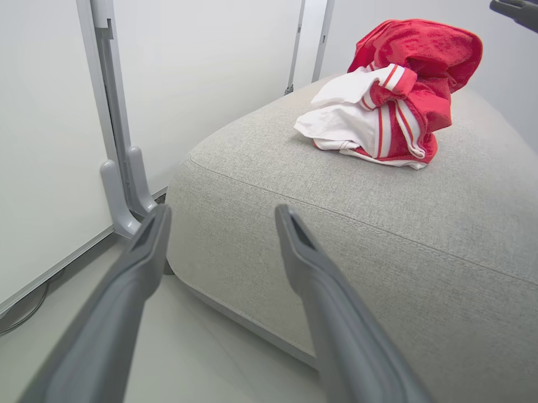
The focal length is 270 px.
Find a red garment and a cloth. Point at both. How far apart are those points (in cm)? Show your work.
Red garment: at (427, 46), depth ≈ 32.1 cm
Cloth: at (375, 118), depth ≈ 32.8 cm
Difference across the image ≈ 10.7 cm
Depth difference = 32.8 − 32.1 = 0.7 cm
Straight-line distance = √(difference across the image² + depth difference²) = √(10.7² + 0.7²) = 10.7 cm
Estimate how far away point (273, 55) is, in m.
1.153
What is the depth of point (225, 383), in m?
0.451
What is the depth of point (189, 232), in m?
0.410
